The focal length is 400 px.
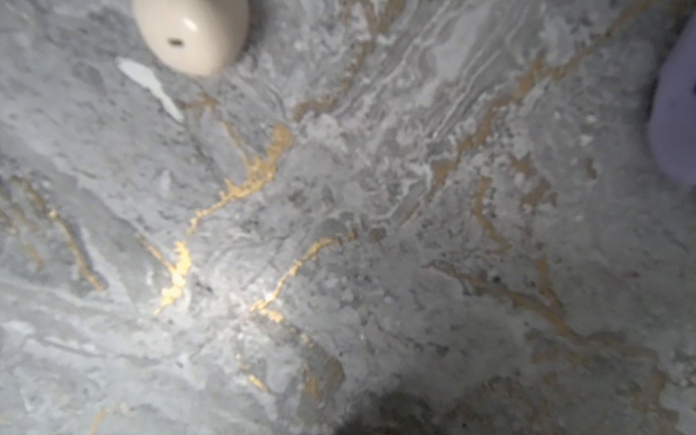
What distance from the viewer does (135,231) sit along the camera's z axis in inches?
3.53

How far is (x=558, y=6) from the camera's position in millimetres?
72

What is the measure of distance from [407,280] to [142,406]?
68mm

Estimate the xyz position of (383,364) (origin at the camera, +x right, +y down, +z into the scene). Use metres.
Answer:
(0.008, 0.031, 0.089)

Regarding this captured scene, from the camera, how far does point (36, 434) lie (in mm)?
102

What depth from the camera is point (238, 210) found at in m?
0.086

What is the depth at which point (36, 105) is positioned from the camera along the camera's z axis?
87 millimetres

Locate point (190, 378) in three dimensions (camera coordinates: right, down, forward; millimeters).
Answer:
(-36, 35, 95)

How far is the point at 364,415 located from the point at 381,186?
5.1 centimetres

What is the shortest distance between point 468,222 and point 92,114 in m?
0.078

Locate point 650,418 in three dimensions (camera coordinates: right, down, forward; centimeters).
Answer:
(7.1, 4.4, 8.3)

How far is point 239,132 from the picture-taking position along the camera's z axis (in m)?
0.083

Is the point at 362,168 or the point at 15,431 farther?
the point at 15,431

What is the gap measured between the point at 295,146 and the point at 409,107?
2.4 cm

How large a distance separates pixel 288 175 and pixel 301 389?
0.046 m

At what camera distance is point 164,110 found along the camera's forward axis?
0.084 meters

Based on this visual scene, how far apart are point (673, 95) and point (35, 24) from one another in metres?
0.119

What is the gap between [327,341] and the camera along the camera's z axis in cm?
8.9

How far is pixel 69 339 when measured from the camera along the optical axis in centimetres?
9.6

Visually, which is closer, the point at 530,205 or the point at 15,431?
the point at 530,205
